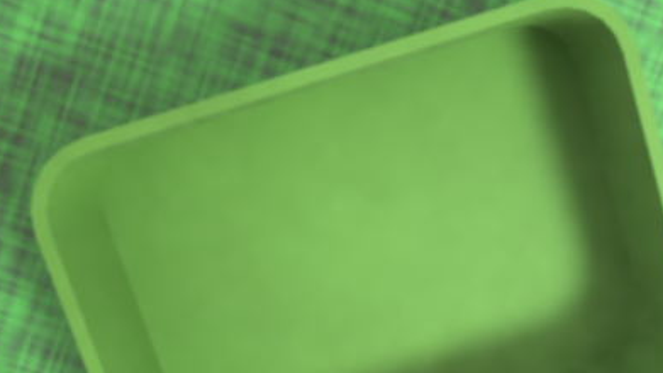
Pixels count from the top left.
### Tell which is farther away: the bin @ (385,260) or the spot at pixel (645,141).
bin @ (385,260)

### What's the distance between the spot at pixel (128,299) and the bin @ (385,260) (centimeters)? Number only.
12.3

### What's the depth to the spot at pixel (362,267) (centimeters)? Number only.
30.4

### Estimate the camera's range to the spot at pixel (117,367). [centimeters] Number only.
27.2

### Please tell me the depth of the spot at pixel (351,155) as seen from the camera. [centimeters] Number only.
29.8

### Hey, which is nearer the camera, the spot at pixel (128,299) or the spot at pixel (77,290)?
spot at pixel (77,290)

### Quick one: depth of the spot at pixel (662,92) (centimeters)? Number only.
29.1

